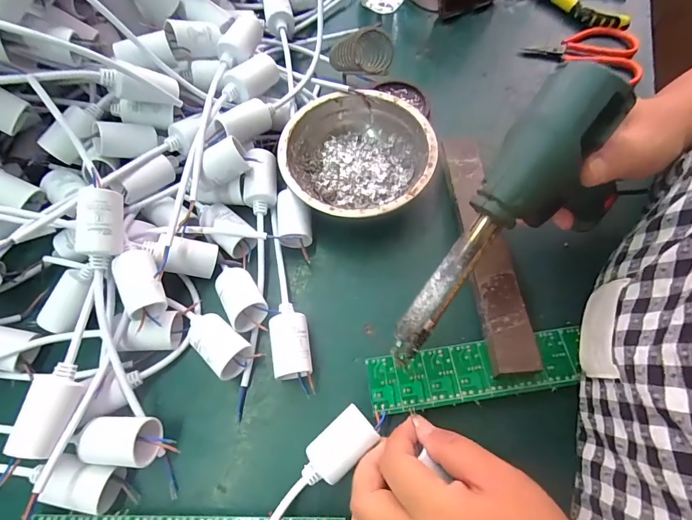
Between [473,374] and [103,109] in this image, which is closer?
[473,374]

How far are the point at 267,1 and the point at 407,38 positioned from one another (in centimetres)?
15.0

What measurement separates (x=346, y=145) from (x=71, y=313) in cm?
26.1

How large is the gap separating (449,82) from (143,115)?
29.2cm

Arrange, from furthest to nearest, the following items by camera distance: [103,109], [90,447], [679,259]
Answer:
[103,109] → [90,447] → [679,259]

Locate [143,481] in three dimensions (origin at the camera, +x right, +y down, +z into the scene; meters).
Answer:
(-0.137, 0.150, 0.264)

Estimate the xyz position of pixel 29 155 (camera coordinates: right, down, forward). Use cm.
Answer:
(-27.3, -9.0, 33.6)

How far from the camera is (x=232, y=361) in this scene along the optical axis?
0.273 m

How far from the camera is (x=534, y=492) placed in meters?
0.207

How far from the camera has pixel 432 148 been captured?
0.319 m

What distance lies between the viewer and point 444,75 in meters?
0.402

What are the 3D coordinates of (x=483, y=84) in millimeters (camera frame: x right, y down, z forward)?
(140, -177, 394)

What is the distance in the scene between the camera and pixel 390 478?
21.5 cm

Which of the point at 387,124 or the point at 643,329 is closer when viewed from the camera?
the point at 643,329

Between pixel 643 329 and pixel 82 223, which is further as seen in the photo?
pixel 82 223

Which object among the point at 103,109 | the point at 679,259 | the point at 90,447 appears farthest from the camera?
the point at 103,109

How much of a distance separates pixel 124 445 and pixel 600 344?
0.294 meters

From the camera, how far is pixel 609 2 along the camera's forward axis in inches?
16.89

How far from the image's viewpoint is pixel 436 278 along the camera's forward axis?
0.218 m

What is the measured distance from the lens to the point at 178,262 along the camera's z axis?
295mm

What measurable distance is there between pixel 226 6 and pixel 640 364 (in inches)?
18.75

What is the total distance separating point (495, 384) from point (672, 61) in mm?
802

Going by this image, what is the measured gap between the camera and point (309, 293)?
31.6 cm
